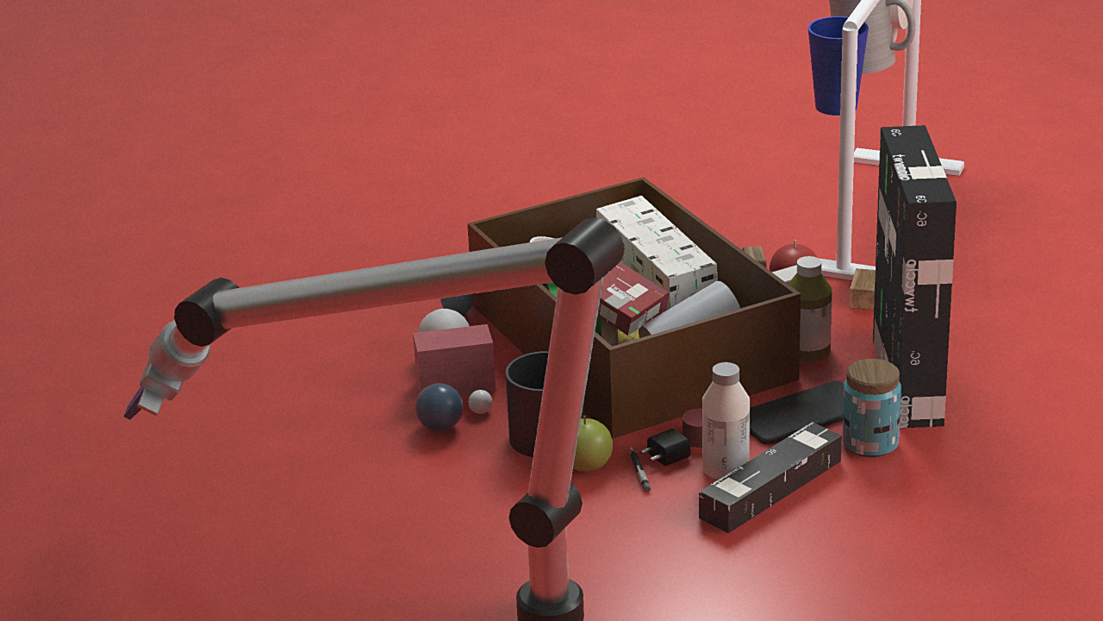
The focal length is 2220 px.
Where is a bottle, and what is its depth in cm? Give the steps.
Pixel: (813, 309)
Edges: (806, 256), (821, 359)
Size in pixels = sqrt((821 - 806)**2 + (359 - 256)**2) = 104 px
Physical size ~ 13.2 cm
Depth = focal length * physical size / size in pixels = 2220 * 13.2 / 104 = 281.8 cm
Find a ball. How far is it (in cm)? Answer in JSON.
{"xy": [480, 402], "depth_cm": 265.5}
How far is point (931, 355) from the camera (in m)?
2.56
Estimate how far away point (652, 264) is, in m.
2.75
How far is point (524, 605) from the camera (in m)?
2.28
